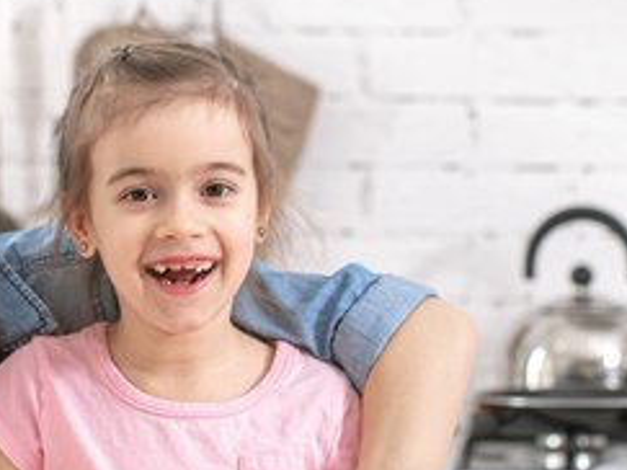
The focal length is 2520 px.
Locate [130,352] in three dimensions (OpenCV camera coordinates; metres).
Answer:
(-0.16, 0.10, 2.24)

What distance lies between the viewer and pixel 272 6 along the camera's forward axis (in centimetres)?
372

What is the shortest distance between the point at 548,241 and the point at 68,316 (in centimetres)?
151

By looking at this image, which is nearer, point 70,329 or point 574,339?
point 70,329

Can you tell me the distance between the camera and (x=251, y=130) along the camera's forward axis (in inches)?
85.5

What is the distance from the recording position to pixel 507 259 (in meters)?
3.72

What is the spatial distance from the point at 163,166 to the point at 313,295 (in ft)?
0.84

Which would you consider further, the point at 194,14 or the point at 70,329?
the point at 194,14

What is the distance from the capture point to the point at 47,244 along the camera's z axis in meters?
2.36

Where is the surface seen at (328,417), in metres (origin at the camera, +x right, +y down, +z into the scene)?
(0.01, 0.16, 2.22)

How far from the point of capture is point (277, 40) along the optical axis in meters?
3.72

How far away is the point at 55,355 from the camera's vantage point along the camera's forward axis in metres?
2.24

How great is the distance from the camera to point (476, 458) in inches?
131

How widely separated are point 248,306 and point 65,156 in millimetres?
220

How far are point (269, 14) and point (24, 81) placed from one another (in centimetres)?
38

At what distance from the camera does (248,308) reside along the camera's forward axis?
2.28 metres

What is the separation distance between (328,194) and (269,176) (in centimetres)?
152

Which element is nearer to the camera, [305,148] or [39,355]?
[39,355]

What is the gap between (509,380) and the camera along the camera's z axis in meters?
3.60

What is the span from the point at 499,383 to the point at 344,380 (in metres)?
1.44

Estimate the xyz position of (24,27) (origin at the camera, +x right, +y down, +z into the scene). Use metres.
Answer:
(-0.43, -0.31, 3.74)
